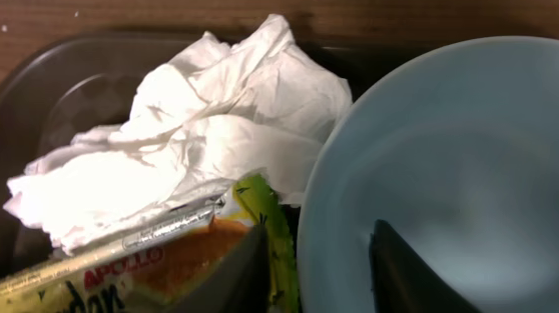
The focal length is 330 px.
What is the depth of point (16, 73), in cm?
14.2
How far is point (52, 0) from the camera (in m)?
0.16
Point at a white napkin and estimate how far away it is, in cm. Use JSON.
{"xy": [240, 106], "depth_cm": 11.2}
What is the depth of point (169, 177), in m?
0.11
